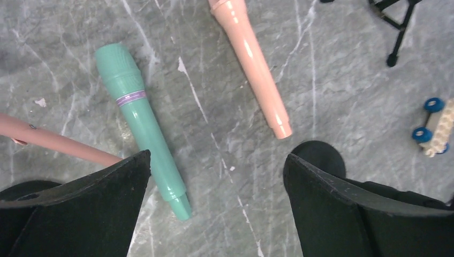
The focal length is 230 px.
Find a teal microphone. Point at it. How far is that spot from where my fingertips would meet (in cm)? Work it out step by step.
Where the fingertips would meet: pixel (216, 157), depth ~ 14.9 cm
Teal microphone: pixel (119, 70), depth ~ 26.2 cm
Forward = object depth - fingertip depth = 26.2 - 14.9 = 11.3 cm
Right of the fingertips ~ -11.6 cm
Down from the fingertips ~ -8.5 cm
Straight-line distance = sqrt(forward**2 + right**2 + down**2) = sqrt(11.3**2 + (-11.6)**2 + (-8.5)**2) = 18.3 cm
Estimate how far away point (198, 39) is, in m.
0.329
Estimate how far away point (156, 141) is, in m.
0.285
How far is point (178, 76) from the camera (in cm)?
32.2
